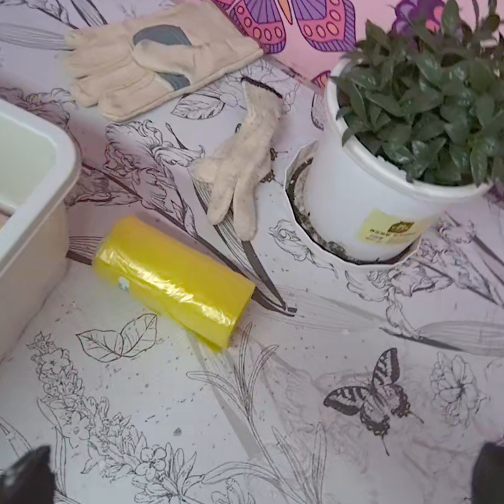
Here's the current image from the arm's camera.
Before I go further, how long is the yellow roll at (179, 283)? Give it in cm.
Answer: 12.7 cm
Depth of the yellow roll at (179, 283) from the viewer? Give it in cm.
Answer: 35.8 cm
